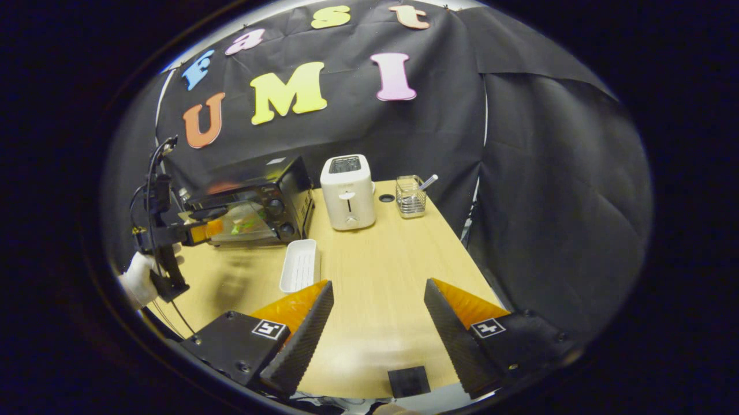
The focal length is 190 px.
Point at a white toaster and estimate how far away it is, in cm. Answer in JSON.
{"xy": [344, 174], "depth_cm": 41.5}
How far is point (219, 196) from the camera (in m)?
0.33
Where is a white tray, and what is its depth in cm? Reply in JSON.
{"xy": [301, 267], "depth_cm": 36.8}
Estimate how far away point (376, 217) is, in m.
0.54
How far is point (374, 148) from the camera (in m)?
0.75
